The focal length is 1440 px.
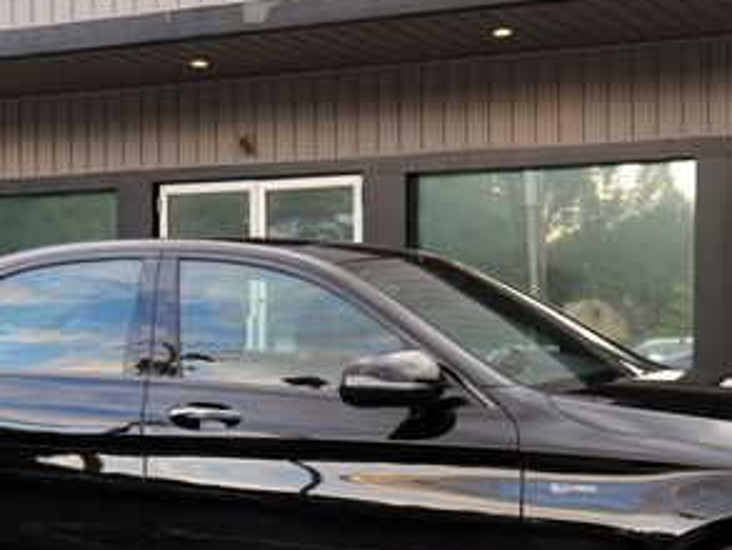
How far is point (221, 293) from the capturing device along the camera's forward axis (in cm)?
466

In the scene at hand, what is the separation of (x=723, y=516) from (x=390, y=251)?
1718mm

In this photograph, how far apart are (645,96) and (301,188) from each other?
3.29 metres

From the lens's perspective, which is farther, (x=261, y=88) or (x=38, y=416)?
(x=261, y=88)

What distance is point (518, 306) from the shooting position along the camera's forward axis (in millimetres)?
4912

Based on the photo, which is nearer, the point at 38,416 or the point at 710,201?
the point at 38,416

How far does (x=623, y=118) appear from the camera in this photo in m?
11.5

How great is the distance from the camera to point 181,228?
13.7 m

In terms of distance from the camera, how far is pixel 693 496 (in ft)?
12.4

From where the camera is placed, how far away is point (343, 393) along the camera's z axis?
13.7 ft

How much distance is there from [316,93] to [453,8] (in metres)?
2.79

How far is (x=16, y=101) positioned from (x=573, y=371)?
10870mm

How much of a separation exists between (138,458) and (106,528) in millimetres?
251

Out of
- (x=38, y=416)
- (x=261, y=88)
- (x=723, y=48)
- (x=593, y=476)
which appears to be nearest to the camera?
(x=593, y=476)

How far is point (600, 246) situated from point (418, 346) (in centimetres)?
784

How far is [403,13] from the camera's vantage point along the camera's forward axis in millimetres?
10379

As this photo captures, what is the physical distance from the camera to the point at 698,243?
11.3 meters

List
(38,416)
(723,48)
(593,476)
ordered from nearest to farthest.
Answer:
(593,476) → (38,416) → (723,48)

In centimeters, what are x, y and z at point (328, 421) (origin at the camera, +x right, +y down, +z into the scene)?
(-11, 43, 426)

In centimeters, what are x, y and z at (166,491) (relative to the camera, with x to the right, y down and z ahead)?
(-62, 67, 444)

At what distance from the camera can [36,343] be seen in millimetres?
4864

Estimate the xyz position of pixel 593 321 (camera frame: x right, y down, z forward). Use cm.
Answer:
(190, 39, 1200)
